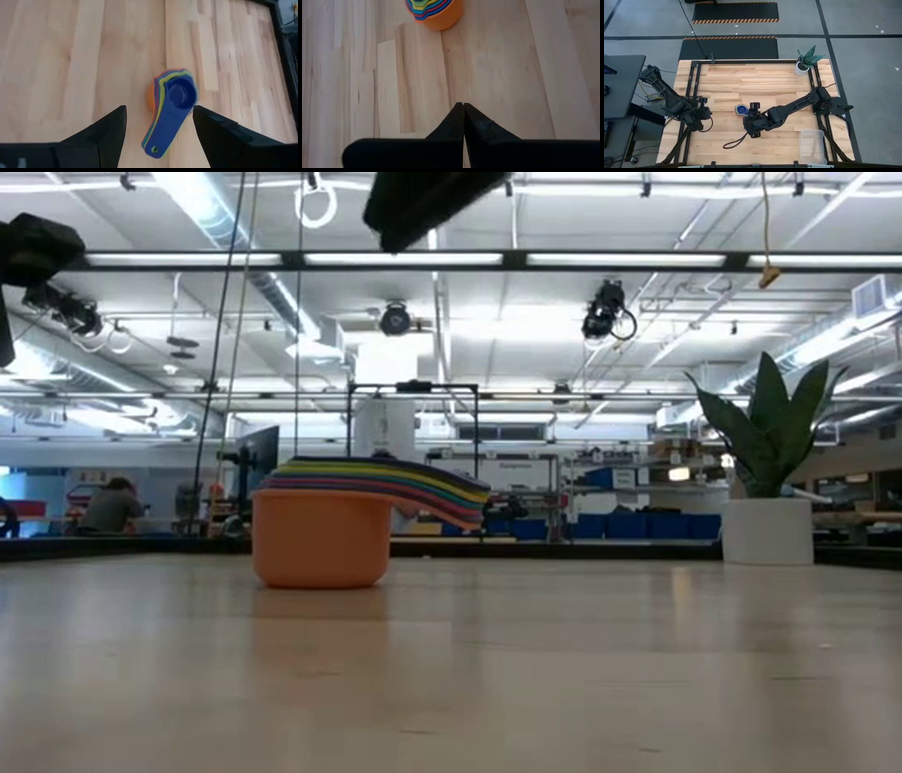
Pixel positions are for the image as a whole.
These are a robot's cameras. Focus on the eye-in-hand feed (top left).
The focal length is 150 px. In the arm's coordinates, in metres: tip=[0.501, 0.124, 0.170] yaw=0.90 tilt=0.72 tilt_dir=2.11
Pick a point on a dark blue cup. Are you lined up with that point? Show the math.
Dark blue cup: at (179, 93)
Going straight down, the gripper lands at: (124, 123)
Gap right in the picture ≈ 0.075 m
Gap up in the picture ≈ 0.045 m
Picture right, in the arm's axes = (cos(yaw), sin(yaw)) = (cos(0.90), sin(0.90)) = (0.622, 0.783)
Picture up, in the arm's axes = (-sin(yaw), cos(yaw)) = (-0.783, 0.622)
Move = gap right × picture right + gap up × picture up = 0.075 × (0.622, 0.783) + 0.045 × (-0.783, 0.622) = (0.011, 0.087) m
Target = tip + move = (0.501, 0.124) + (0.011, 0.087) = (0.512, 0.211) m
Length of the move = √(0.011² + 0.087²) = 0.088 m
Lined up (within 0.02 m)? 0.088 ≥ 0.02, so no
